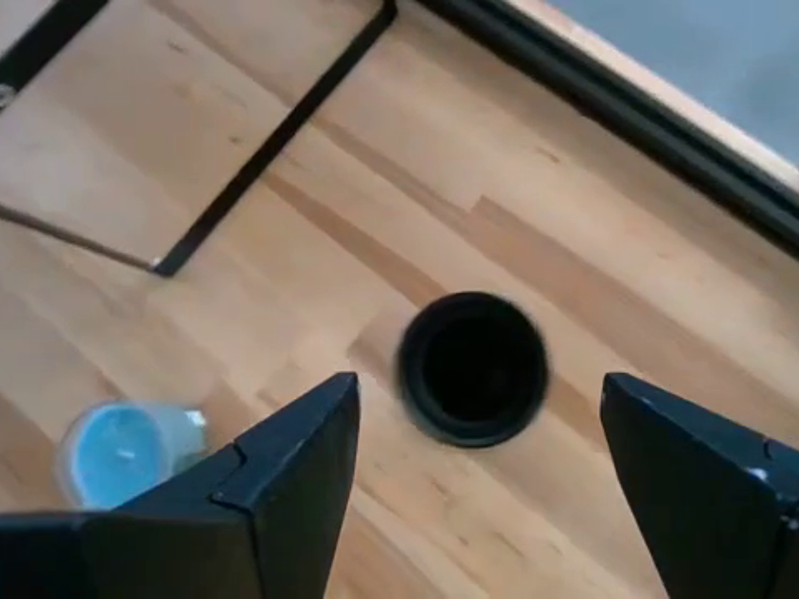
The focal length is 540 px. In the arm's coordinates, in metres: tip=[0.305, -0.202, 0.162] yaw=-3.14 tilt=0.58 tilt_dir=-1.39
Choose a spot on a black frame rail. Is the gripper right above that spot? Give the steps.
Black frame rail: at (32, 52)
Spot straight below the gripper: (498, 405)
Offset right in the image ≈ -0.137 m
Offset up in the image ≈ 0.101 m
Image right, in the arm's axes = (cos(yaw), sin(yaw)) = (cos(-3.14), sin(-3.14)) = (-1.000, -0.002)
Image up, in the arm's axes = (-sin(yaw), cos(yaw)) = (0.002, -1.000)
Move = offset right × image right + offset up × image up = -0.137 × (-1.000, -0.002) + 0.101 × (0.002, -1.000) = (0.137, -0.101) m
Target = tip + move = (0.305, -0.202) + (0.137, -0.101) = (0.442, -0.303) m
Distance to move = √(0.137² + (-0.101)²) = 0.170 m
Lined up (within 0.02 m)? 0.170 ≥ 0.02, so no
